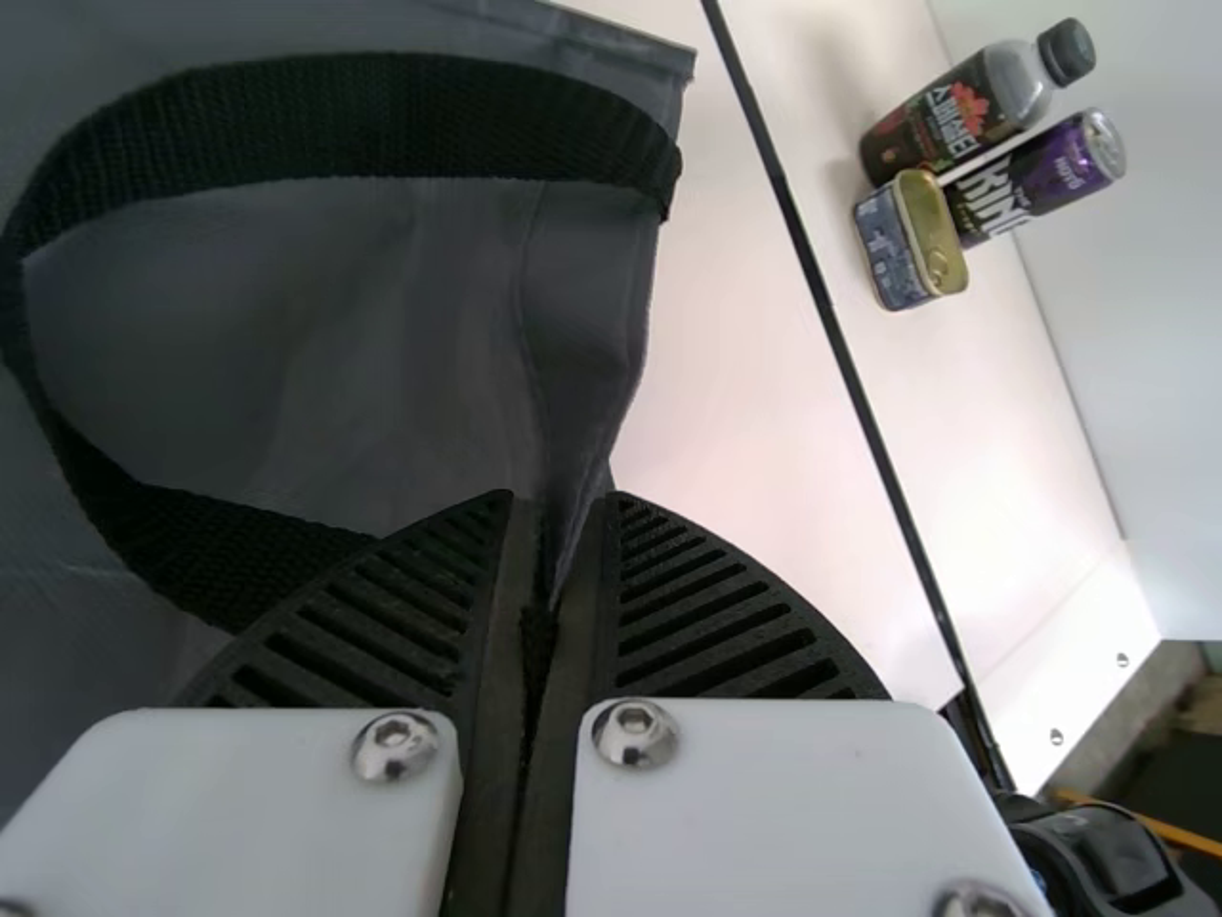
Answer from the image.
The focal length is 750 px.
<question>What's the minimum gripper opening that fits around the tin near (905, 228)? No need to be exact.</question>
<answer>It's about 3 inches across.</answer>
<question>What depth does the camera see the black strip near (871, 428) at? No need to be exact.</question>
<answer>About 22 inches.</answer>
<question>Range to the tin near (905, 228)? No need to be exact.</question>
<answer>Somewhere near 22 inches.</answer>
